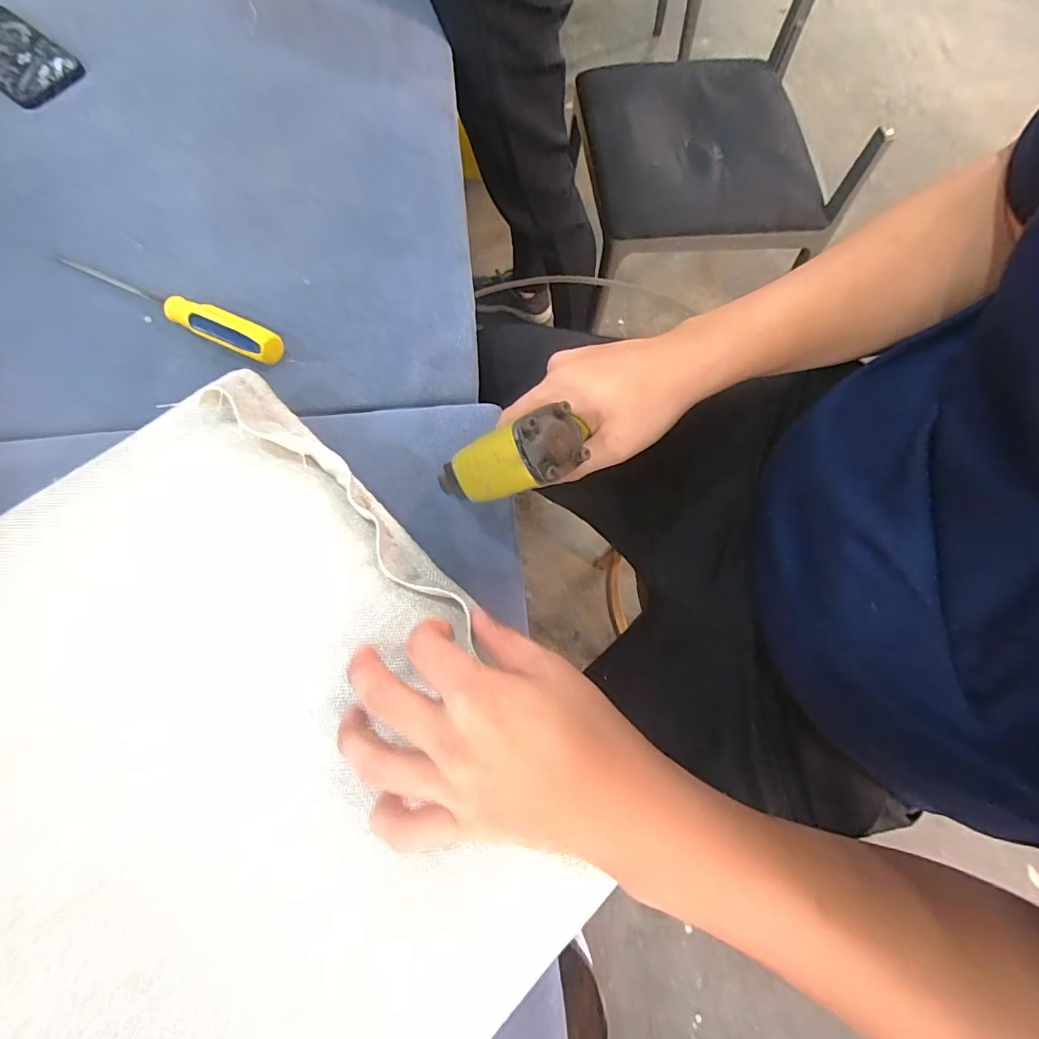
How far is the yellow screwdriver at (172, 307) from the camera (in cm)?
44.6
